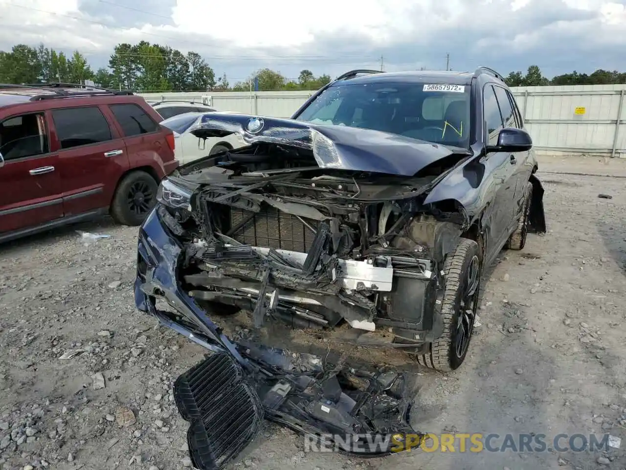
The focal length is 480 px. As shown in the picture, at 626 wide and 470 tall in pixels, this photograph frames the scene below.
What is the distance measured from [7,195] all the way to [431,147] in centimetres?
465

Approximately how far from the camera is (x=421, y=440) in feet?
7.77

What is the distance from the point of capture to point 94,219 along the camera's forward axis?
651 centimetres

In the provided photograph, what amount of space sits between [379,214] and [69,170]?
4615 mm

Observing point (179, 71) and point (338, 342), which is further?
point (179, 71)

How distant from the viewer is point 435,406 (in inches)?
112

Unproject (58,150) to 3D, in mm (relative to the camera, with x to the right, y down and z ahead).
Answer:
(-3031, -1006, 5742)

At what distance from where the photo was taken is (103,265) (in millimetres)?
5094

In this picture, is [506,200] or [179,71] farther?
[179,71]

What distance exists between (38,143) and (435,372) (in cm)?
507

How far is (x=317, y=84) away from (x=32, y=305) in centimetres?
4760

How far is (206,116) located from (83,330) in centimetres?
196

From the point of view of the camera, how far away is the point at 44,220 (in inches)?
223

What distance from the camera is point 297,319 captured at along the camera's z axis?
9.32 ft

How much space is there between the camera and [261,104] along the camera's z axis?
20406 mm

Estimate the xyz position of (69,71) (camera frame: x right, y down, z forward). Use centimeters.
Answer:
(-3542, -2377, 6994)

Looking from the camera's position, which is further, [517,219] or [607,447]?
[517,219]

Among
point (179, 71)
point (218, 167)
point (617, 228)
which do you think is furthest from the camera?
point (179, 71)

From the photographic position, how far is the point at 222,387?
2664mm

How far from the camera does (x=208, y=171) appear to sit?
351cm

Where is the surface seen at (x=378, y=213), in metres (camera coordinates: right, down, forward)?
(0.37, -0.12, 2.69)

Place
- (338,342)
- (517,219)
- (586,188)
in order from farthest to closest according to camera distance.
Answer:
(586,188) → (517,219) → (338,342)

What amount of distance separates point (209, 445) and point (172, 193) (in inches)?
63.6
